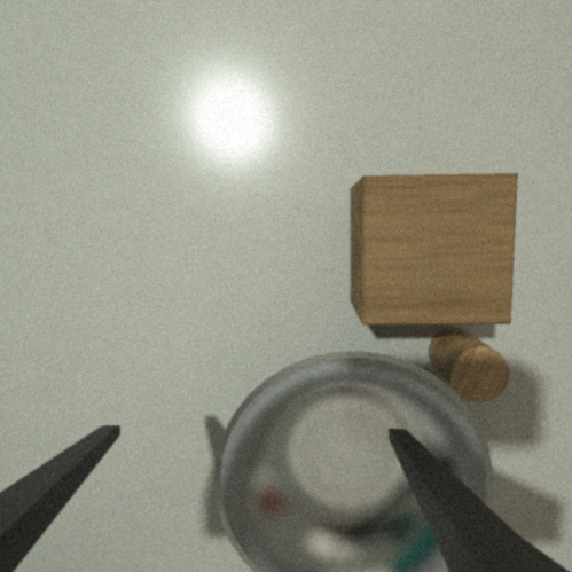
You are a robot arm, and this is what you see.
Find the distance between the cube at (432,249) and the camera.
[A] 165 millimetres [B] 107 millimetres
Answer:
A
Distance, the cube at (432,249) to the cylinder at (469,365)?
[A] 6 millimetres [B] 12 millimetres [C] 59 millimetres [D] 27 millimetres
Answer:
C
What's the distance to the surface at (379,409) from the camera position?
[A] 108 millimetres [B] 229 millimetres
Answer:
B
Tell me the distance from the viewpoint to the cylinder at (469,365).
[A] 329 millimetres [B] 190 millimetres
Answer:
B
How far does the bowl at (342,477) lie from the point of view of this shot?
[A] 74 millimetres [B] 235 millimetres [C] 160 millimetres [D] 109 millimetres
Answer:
B
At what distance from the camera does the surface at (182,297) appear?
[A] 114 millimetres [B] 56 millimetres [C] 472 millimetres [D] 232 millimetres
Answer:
D
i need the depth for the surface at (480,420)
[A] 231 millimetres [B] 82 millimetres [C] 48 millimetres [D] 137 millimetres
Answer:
A
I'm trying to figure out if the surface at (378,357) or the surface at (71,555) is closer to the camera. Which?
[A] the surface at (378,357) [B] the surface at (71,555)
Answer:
A
